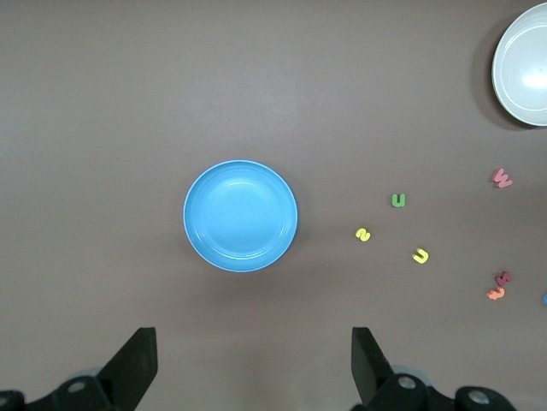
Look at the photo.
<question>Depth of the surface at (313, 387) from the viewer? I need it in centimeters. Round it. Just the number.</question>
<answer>66</answer>
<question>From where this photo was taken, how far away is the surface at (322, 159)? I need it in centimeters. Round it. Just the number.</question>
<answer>59</answer>
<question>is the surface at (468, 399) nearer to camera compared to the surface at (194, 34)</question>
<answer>Yes.</answer>
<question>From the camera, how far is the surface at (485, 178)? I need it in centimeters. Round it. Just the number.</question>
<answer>60</answer>
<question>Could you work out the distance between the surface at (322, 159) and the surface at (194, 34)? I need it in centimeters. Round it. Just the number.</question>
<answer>30</answer>
